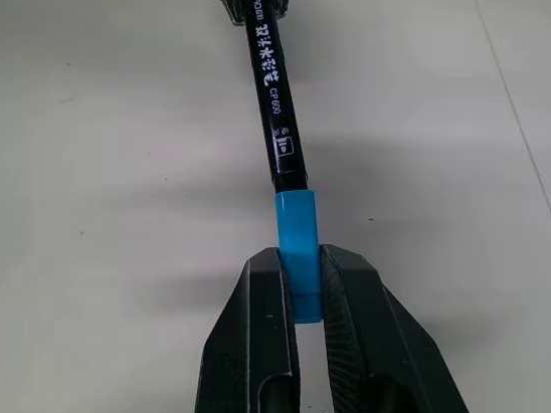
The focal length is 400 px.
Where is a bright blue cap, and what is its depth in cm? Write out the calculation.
Position in the image: (295, 205)
Endpoints: (294, 191), (306, 322)
Size in the image = √((306 − 294)² + (322 − 191)²) = 132 px
True size ≈ 3.2 cm
Depth = focal length × true size / size in the image = 400 × 3.2 / 132 = 9.7 cm
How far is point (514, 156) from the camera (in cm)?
21.5
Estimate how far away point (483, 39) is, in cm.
24.2
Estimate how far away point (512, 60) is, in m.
0.241
